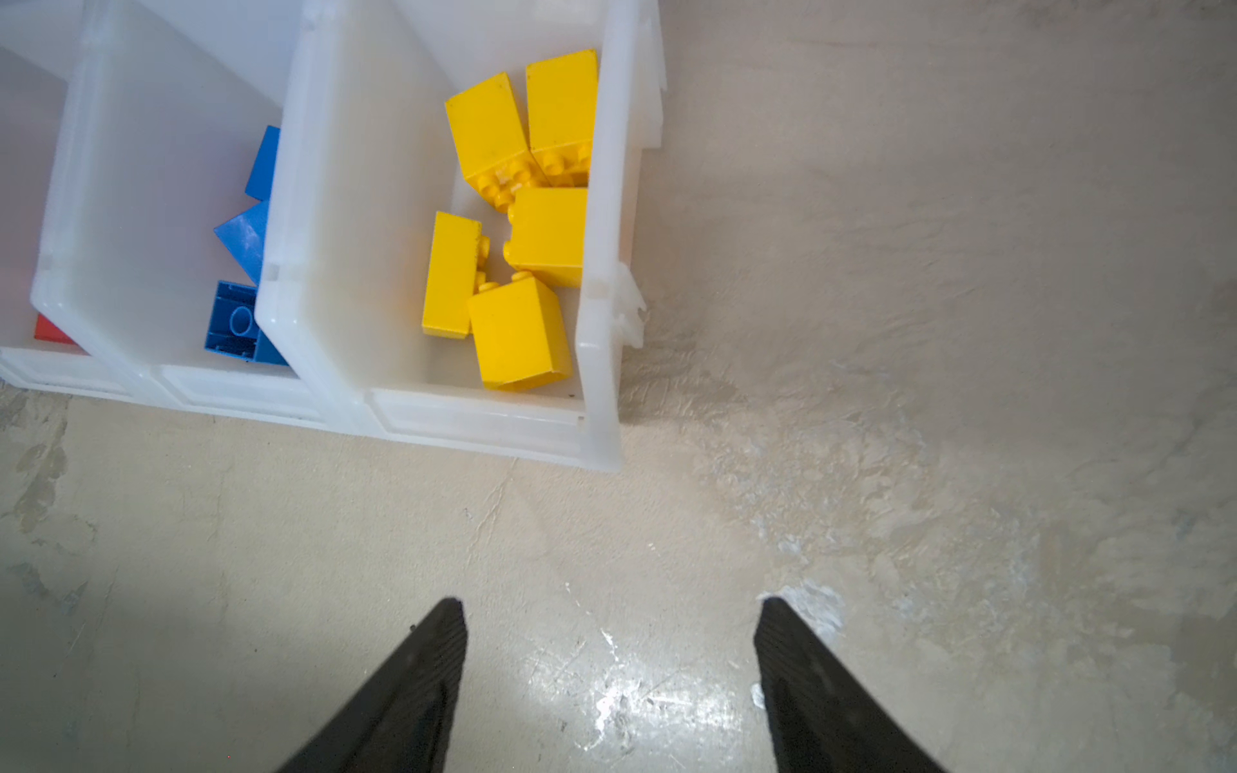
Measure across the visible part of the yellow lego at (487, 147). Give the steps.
True size ~ 3.2 cm
Edges: (458, 158), (525, 134)
Apparent size = sqrt((525 - 458)**2 + (158 - 134)**2) = 71 px
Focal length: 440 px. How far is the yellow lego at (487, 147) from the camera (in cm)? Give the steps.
Depth = focal length * true size / apparent size = 440 * 3.2 / 71 = 19.8 cm
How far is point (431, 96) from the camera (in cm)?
21.0
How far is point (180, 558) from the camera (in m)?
0.260
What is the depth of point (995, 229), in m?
0.179
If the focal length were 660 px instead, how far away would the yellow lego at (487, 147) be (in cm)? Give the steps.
Depth = focal length * true size / apparent size = 660 * 3.2 / 71 = 29.7 cm
